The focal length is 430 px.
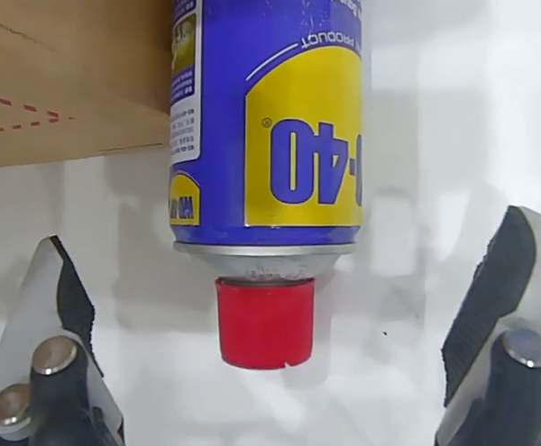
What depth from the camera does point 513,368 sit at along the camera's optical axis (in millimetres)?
73

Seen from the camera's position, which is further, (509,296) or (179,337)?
(179,337)

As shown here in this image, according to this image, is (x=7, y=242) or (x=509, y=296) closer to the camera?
(x=509, y=296)

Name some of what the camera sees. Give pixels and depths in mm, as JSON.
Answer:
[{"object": "blue spray can", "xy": [267, 25], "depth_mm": 114}]

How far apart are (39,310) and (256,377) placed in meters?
0.117

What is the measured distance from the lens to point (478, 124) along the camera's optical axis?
0.159m

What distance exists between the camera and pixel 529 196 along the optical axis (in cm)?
15.4

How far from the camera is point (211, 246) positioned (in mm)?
125

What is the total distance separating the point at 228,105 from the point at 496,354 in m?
0.087

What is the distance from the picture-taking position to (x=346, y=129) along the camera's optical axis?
124 mm

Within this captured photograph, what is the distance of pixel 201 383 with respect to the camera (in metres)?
0.208

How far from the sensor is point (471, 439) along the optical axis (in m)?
0.069

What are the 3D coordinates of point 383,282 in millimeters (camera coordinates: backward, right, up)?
(-175, 46, -25)

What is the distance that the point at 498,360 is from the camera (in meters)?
0.074

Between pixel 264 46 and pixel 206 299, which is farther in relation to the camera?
pixel 206 299

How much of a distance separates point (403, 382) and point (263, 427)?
0.065 meters

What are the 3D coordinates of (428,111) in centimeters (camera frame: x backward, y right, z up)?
(-16.6, 6.3, 4.3)

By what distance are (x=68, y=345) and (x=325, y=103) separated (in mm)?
84
